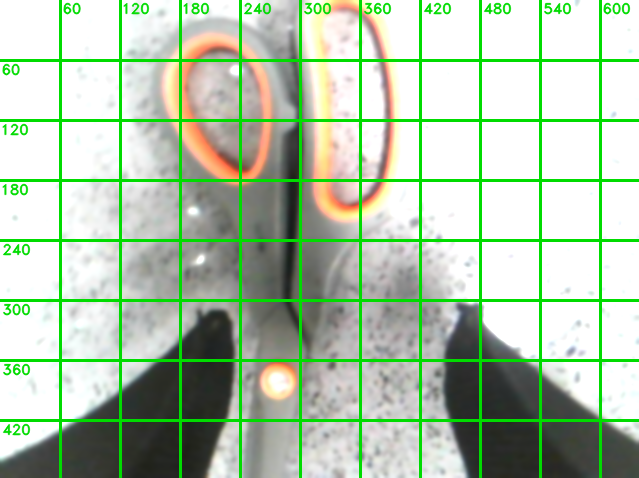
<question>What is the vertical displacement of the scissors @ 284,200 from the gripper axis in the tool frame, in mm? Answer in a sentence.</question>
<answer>You need 15 millimetres up.</answer>
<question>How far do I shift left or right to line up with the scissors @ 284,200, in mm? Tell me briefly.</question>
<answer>Roughly 17 millimetres to the left for the scissors @ 284,200.</answer>
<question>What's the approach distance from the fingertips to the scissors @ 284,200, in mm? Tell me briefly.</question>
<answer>Roughly 54 millimetres ahead of the tips.</answer>
